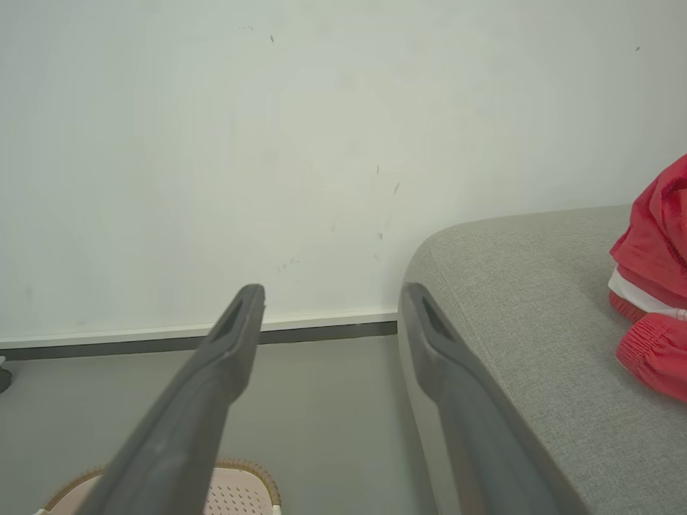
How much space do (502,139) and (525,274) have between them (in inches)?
12.49

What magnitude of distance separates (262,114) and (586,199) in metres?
0.59

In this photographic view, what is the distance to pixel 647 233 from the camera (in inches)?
9.90

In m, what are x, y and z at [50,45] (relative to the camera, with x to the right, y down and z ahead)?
(-0.440, -0.320, 0.517)

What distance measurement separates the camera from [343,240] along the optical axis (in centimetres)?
66.7

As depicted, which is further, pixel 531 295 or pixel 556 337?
pixel 531 295

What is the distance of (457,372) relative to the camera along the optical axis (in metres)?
0.07

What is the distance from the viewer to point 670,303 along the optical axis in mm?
237

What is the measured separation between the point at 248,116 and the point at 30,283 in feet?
1.98

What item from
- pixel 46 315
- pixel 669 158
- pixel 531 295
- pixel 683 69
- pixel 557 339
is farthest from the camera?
pixel 46 315

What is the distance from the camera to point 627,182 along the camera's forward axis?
61.5cm

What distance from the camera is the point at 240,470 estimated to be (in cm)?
40.5

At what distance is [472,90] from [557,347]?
1.418ft

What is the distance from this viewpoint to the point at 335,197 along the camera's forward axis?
62.8 centimetres

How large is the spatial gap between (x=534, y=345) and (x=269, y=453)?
1.573 ft

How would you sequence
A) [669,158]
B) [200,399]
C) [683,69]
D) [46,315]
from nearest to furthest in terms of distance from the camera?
[200,399] < [683,69] < [669,158] < [46,315]

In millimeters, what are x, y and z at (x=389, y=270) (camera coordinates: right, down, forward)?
(93, 26, 697)

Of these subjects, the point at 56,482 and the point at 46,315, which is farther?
the point at 46,315

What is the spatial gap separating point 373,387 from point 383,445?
12.1 centimetres

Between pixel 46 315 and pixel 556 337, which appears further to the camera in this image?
pixel 46 315

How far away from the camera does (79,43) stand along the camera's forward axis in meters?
0.52

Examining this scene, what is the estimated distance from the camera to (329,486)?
0.51 m

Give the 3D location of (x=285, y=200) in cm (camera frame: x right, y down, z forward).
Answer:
(-10.5, -10.2, 63.1)
